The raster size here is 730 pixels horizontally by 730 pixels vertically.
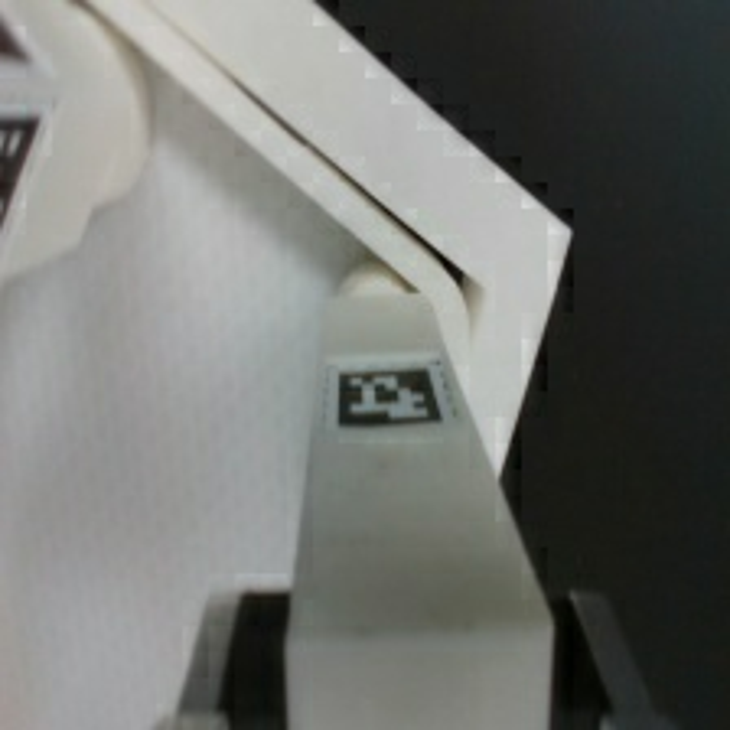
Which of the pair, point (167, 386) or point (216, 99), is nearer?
point (216, 99)

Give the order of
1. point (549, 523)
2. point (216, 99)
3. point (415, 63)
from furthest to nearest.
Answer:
1. point (549, 523)
2. point (415, 63)
3. point (216, 99)

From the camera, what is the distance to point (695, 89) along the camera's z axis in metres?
0.184

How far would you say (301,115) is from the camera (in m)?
0.153

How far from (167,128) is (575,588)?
18.2 cm

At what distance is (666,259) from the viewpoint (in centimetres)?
19.1

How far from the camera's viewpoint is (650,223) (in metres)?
0.190

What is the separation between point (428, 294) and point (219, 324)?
7.8 centimetres

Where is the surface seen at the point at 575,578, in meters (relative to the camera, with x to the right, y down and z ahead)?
(0.082, 0.049, 0.207)

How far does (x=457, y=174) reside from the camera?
0.158m

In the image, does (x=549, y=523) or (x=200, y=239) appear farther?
(x=549, y=523)

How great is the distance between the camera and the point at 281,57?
15.1 centimetres

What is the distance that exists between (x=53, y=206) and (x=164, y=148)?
52 mm

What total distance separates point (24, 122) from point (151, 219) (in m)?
0.075

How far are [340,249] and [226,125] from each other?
0.046 meters

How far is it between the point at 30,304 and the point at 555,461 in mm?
196

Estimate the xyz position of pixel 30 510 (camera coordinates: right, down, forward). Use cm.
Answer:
(-12.7, 3.2, 19.3)

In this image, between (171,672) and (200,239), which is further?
(171,672)

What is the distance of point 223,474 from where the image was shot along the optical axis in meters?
0.195

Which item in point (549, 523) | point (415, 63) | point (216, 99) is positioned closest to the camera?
point (216, 99)

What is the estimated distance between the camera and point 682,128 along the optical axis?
186 millimetres

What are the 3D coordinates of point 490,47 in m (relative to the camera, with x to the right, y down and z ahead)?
(0.042, -0.061, 0.179)

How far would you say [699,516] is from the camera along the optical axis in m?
0.206
